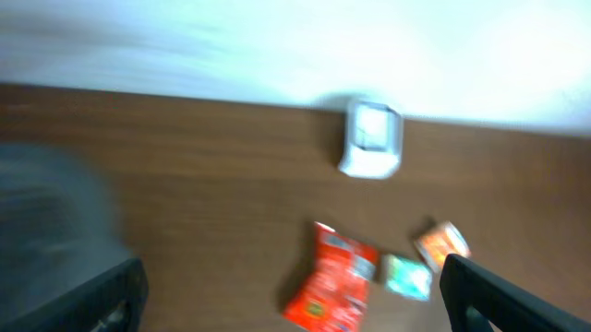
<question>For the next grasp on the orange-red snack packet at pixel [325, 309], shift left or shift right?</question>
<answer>Hmm, right.</answer>
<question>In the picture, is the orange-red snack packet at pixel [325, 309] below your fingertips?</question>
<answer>Yes.</answer>
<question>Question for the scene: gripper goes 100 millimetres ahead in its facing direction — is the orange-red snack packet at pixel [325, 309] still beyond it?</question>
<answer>Yes</answer>
